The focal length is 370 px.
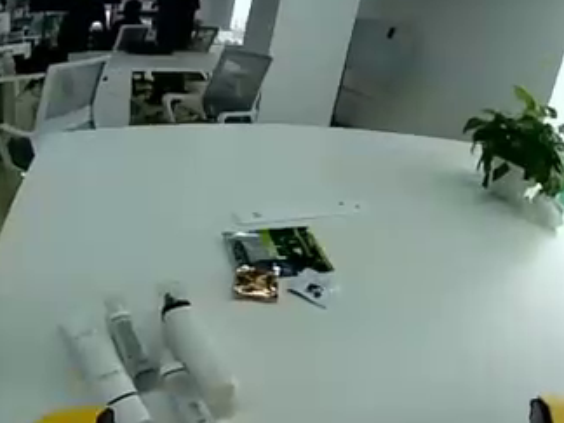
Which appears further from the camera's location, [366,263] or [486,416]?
[366,263]

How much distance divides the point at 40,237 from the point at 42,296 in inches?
6.01

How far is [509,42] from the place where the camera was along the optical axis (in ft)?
7.244

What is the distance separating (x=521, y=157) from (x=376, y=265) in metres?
0.683

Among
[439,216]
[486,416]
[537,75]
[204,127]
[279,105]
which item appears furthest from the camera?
[279,105]

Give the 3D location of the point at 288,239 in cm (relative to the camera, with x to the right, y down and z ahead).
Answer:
(1.0, 4.7, 62.0)

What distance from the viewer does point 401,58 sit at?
3195 millimetres

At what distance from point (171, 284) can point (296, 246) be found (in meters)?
0.222

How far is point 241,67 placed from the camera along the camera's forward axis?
7.361 feet

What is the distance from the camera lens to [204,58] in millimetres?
2909

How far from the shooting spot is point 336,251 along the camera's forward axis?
619mm

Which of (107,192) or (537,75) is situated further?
(537,75)

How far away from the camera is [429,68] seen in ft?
9.623

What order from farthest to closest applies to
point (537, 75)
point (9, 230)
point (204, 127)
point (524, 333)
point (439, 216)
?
point (537, 75), point (204, 127), point (439, 216), point (9, 230), point (524, 333)

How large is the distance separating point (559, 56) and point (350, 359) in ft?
8.778

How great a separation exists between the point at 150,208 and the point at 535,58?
272.2 centimetres

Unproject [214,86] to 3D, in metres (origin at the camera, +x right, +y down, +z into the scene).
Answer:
(-0.458, -0.834, 2.327)

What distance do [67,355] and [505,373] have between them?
569mm

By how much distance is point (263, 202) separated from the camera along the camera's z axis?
0.738m

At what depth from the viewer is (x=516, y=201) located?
3.251ft

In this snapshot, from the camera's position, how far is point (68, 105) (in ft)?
5.124

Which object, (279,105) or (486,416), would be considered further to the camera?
(279,105)

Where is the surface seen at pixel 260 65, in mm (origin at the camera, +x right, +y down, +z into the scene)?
(-152, -914, 2172)
